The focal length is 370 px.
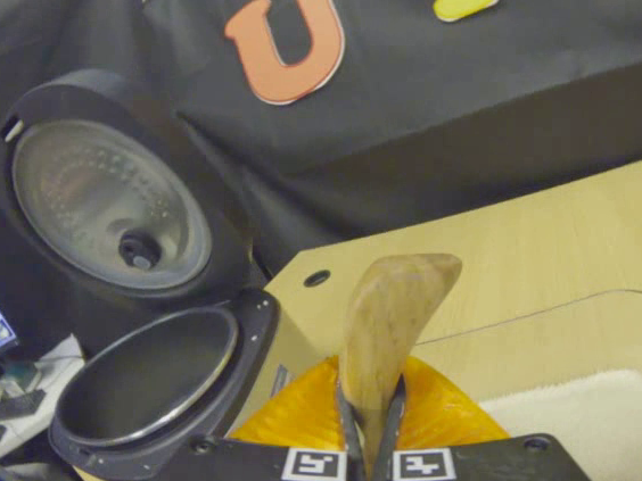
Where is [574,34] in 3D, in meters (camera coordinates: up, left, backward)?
(0.348, -0.370, -0.382)

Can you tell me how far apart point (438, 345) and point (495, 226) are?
270mm

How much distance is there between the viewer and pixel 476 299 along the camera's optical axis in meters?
0.41

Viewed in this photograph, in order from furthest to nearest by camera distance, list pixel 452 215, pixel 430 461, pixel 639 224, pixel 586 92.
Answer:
pixel 452 215, pixel 586 92, pixel 639 224, pixel 430 461

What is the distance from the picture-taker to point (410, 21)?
1.747 feet

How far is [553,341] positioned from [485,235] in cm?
27.5

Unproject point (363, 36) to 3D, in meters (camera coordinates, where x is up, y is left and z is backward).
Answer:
(0.432, -0.070, -0.603)

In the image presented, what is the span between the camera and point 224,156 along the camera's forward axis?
102.6 centimetres

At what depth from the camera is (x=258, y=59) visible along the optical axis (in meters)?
0.78

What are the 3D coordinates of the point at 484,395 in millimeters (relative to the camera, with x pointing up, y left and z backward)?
(-157, -137, -278)

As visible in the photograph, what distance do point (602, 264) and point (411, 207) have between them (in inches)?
18.18

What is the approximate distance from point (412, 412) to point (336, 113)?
0.72 meters

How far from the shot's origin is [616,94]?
398 mm

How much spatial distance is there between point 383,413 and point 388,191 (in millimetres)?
698

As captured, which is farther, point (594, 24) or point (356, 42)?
point (356, 42)

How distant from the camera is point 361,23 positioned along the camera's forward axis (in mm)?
588

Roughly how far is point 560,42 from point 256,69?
25.97 inches

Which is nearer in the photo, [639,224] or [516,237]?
[639,224]

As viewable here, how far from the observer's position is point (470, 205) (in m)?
0.68

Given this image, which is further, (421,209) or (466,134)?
(421,209)

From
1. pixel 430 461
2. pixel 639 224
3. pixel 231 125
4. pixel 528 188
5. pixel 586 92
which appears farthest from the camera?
pixel 231 125

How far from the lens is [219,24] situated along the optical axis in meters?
0.79

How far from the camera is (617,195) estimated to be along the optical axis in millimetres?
417
